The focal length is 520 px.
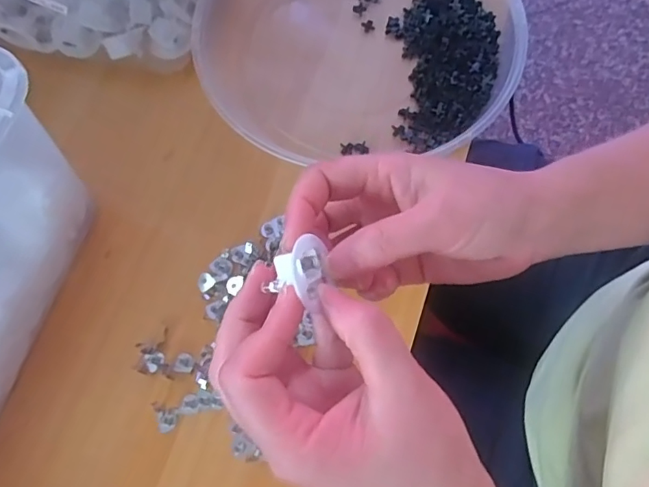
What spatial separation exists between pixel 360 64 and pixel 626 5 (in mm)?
1023

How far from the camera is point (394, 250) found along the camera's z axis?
0.718ft

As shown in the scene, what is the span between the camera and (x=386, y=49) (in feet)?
1.323

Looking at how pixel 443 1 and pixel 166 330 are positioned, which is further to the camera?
pixel 443 1

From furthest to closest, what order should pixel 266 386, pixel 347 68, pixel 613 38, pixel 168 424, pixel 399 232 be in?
pixel 613 38 > pixel 347 68 > pixel 168 424 > pixel 399 232 > pixel 266 386

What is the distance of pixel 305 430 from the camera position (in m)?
0.193

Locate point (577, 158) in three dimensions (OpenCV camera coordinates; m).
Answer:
(0.135, -0.045, 0.265)

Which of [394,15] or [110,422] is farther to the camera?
[394,15]

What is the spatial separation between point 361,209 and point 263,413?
11.6cm

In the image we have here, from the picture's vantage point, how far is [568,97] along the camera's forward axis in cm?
98.4

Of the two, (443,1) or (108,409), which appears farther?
(443,1)

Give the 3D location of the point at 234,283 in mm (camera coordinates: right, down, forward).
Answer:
(-58, 26, 347)

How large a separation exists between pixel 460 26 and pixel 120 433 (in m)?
0.372

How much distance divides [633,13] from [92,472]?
1.288m

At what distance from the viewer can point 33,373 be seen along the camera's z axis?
0.363 metres

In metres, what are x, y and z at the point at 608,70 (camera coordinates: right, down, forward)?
(0.588, -0.357, 1.014)

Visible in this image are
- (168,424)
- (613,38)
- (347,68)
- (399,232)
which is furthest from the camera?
(613,38)

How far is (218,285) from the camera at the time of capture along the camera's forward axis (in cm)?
35.7

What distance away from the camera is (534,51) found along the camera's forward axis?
1015mm

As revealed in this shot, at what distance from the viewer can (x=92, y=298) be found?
0.372 metres

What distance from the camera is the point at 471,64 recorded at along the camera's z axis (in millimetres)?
372

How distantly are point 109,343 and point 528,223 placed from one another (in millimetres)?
281

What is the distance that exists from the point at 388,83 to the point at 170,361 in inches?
9.99
